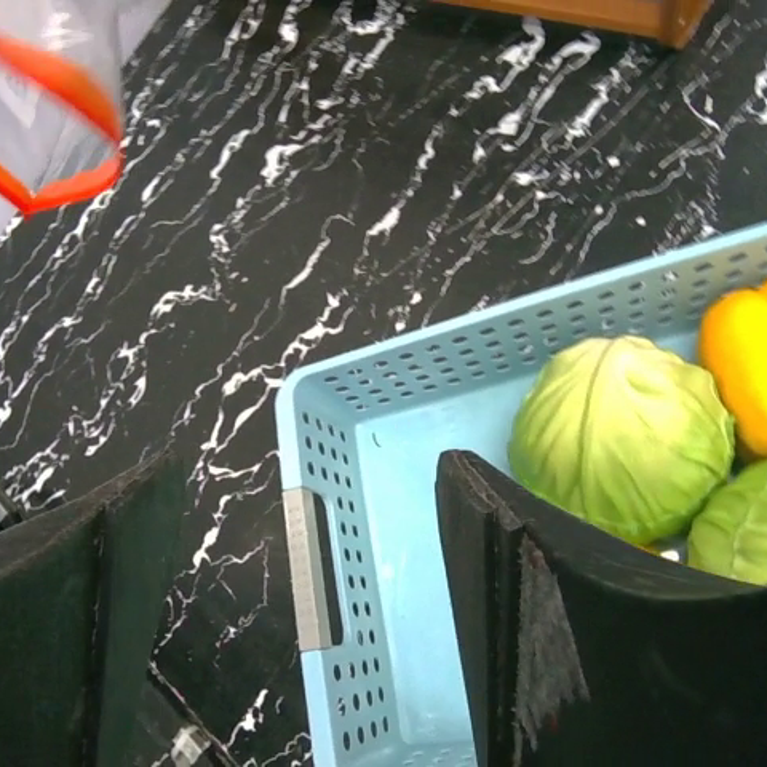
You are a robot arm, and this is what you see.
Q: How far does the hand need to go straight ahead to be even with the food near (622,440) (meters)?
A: 0.070
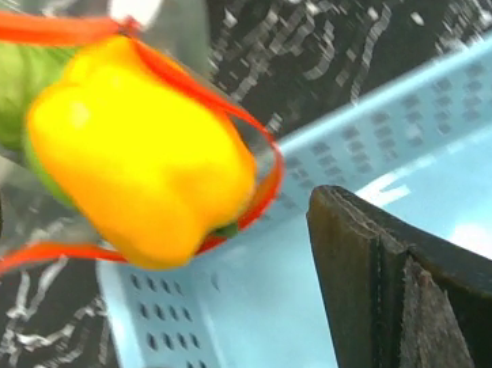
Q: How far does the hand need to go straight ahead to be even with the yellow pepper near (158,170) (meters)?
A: 0.022
